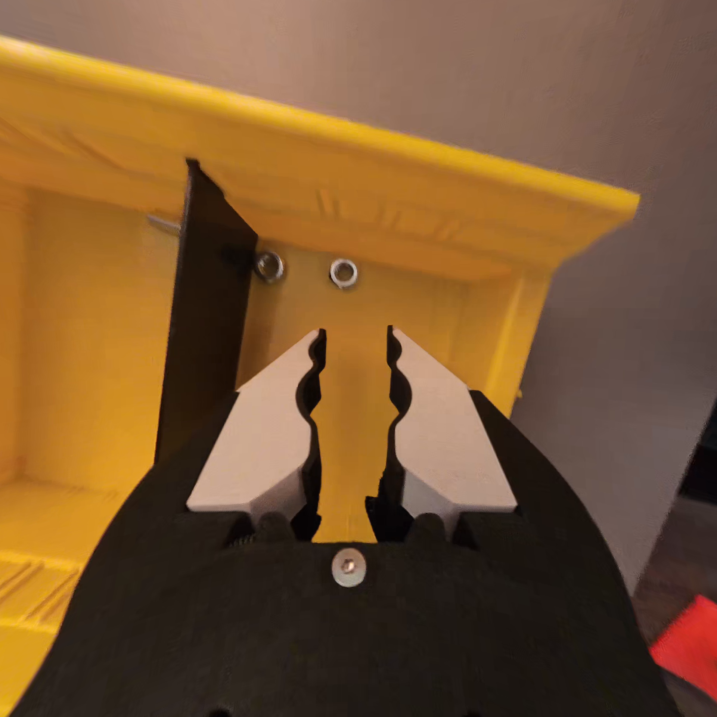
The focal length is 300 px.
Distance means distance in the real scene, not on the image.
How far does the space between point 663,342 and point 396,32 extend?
0.24 meters

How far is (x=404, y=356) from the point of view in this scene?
0.11m

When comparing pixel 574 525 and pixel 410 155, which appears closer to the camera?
pixel 574 525

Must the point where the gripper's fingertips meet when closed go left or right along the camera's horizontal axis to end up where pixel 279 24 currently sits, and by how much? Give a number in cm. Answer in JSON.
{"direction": "left", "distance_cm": 4.1}

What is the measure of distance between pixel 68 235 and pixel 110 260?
2.6 cm

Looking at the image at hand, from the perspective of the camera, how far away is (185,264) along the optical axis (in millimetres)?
108

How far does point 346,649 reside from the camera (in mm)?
42

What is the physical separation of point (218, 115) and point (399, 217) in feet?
0.21

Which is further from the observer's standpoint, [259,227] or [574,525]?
[259,227]

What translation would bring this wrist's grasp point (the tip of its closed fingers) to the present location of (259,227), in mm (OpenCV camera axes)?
(-51, -54, 5)

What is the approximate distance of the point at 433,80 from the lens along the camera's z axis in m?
0.17

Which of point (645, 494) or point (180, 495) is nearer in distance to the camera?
point (180, 495)

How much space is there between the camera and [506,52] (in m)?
0.16

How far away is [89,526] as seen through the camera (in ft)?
0.57

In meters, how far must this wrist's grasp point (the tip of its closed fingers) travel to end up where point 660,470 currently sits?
0.23

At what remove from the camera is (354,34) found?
6.38 inches

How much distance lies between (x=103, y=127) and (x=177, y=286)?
0.05 meters

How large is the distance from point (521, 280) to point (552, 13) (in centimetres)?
15.5

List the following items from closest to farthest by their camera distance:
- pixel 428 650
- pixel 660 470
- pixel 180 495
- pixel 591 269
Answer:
pixel 428 650 < pixel 180 495 < pixel 591 269 < pixel 660 470

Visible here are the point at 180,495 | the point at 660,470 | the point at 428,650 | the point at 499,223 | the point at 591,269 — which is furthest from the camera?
the point at 660,470

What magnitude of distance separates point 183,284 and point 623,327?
24.4 centimetres

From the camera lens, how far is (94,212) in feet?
0.57

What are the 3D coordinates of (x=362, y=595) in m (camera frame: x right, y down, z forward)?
(0.001, 0.037, 0.047)

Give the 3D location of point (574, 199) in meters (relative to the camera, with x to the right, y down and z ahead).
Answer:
(0.060, -0.044, 0.083)

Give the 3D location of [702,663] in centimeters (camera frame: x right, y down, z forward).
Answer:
(114.0, 101.0, 99.7)

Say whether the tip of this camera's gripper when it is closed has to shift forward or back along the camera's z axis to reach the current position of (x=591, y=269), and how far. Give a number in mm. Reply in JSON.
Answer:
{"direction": "forward", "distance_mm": 31}

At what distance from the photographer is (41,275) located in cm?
17.8
